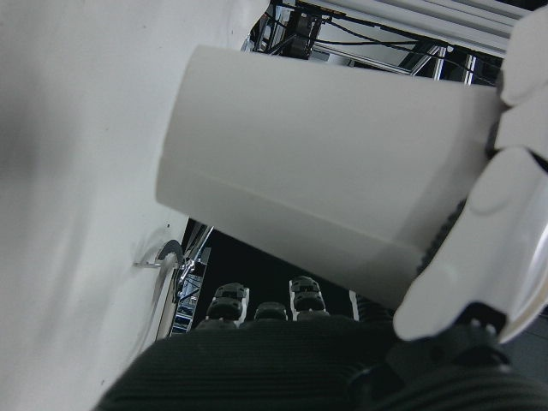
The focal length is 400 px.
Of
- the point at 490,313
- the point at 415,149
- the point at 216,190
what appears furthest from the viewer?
the point at 216,190

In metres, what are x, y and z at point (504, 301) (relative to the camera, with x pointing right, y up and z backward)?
(0.041, -0.017, -0.071)

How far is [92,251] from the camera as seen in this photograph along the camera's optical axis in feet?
0.77

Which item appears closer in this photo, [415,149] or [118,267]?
[415,149]

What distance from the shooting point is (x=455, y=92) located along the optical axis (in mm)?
104

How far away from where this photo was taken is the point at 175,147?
0.427 ft

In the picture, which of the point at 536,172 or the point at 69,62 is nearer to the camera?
the point at 536,172

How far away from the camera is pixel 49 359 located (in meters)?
0.21

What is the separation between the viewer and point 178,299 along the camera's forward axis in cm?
44.3

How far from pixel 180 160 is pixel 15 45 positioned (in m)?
0.07

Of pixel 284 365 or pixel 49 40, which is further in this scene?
pixel 49 40

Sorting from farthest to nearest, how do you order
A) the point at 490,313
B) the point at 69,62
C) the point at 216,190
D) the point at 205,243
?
the point at 205,243
the point at 69,62
the point at 216,190
the point at 490,313

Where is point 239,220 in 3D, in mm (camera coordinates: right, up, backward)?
(-12, -4, -131)

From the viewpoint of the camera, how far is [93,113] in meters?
0.19

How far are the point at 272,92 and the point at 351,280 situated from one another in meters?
0.06

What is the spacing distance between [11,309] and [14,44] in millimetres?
107

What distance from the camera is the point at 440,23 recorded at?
532mm

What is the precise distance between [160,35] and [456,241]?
0.776 feet

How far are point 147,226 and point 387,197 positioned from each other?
0.27 m

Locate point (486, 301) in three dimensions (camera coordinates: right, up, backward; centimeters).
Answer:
(3.8, -1.7, -7.1)

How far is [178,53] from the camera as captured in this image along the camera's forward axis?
295mm

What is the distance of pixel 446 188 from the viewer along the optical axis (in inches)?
3.93

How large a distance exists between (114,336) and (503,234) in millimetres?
319
